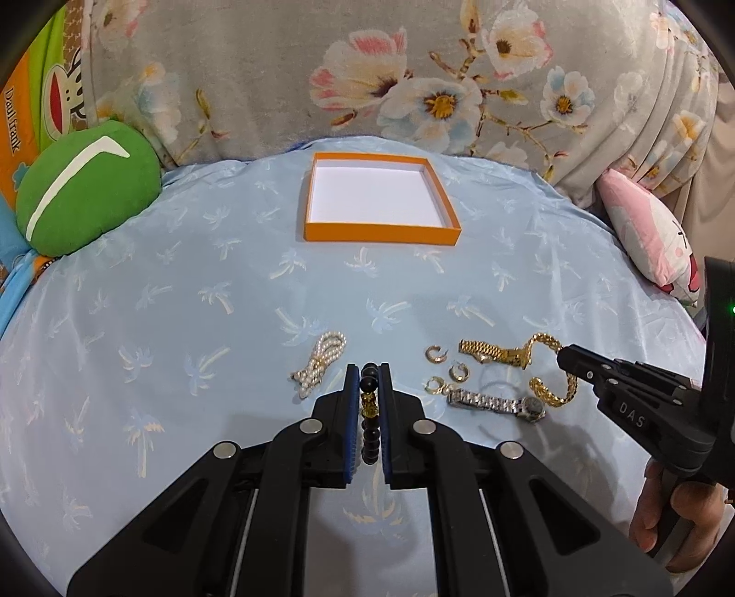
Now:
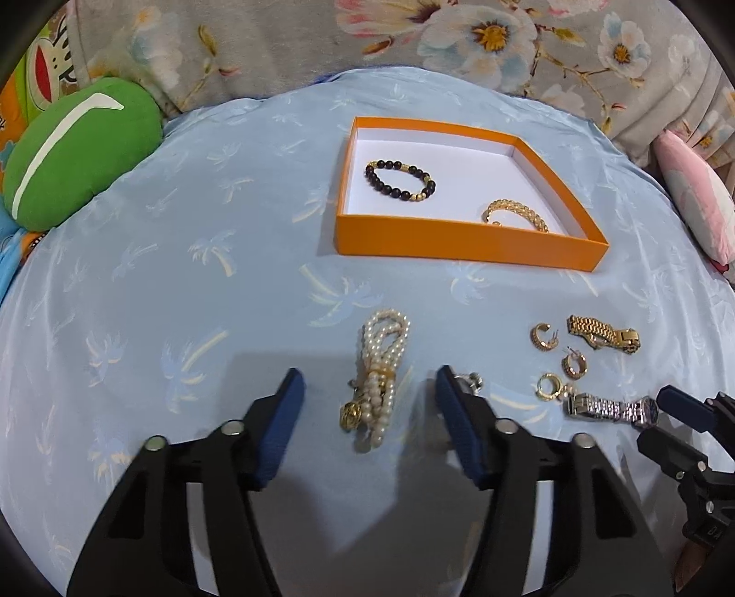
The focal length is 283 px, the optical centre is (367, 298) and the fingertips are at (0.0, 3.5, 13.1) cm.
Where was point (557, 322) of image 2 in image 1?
[450, 344]
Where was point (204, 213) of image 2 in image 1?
[206, 266]
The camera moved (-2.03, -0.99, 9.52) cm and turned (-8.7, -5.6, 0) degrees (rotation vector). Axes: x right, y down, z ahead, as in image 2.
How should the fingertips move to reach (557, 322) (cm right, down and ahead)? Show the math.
In image 1: (450, 344)
Lens distortion: too large to triangulate
Depth by eye ≈ 14.9 cm
Right of the camera ≈ 12.0 cm
Down from the camera ≈ 1.5 cm
Offset = (right, down, depth) − fingertips = (12.0, 1.5, 14.9) − (0.0, 3.5, 13.1) = (12.0, -2.0, 1.8) cm
Between the fingers? no
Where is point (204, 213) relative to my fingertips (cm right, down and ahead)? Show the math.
In image 1: (206, 266)
Lens distortion: significant, but it mostly cancels in the depth
With the camera's turn undone = (206, 266) rotated by (8.7, 5.6, 0) degrees = (237, 224)
Parallax in x = 237 − 204 = 33 px
Pixels from centre = 237 − 367 = -130 px
Depth = (focal length × move right − pixels from centre × move ahead) / parallax = (283 × (-2.03) − (-130) × 9.52) / 33 = (-574.49 − (-1237.6)) / 33 = 663.11 / 33 = 20.1 cm
Right of the camera ≈ -13.6 cm
Down from the camera ≈ -7.1 cm
Offset = (right, down, depth) − fingertips = (-13.6, -7.1, 20.1) − (0.0, 3.5, 13.1) = (-13.6, -10.6, 7.0) cm
Between the fingers? no
